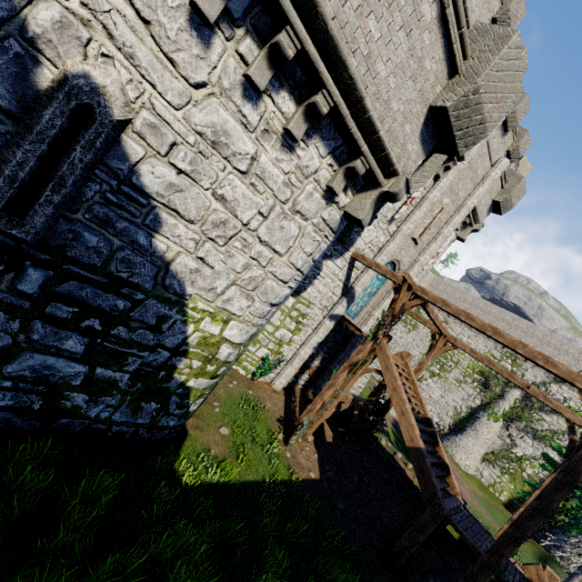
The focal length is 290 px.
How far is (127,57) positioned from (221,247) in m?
2.97

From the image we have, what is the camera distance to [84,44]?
3.49 metres

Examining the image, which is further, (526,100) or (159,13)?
(526,100)

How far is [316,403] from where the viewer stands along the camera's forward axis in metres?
11.4

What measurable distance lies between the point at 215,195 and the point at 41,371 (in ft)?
14.0

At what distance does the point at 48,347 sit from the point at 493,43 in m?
9.94

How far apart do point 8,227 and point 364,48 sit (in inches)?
231

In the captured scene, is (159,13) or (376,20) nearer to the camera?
(159,13)

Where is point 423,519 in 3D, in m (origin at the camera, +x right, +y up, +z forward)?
(4.08, -7.06, 8.98)

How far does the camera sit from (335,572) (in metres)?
7.07

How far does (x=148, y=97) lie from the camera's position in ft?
13.2

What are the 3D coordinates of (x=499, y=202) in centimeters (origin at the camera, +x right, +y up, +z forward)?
(1190, 506, 1659)

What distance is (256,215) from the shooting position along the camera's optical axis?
5.70 m

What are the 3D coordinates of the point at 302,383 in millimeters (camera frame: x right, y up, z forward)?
(627, -5095, 16062)

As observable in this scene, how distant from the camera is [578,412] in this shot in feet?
86.5

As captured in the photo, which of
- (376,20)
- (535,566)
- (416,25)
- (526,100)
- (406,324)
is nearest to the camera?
(376,20)

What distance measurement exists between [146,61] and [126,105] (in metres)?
0.62

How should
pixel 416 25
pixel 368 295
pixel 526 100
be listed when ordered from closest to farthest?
pixel 416 25
pixel 368 295
pixel 526 100

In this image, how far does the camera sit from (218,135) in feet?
15.4

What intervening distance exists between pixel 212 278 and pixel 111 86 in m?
3.26

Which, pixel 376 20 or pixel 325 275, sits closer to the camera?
pixel 376 20

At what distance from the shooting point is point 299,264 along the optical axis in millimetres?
6848

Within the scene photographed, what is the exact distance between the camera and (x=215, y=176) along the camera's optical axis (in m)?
4.96
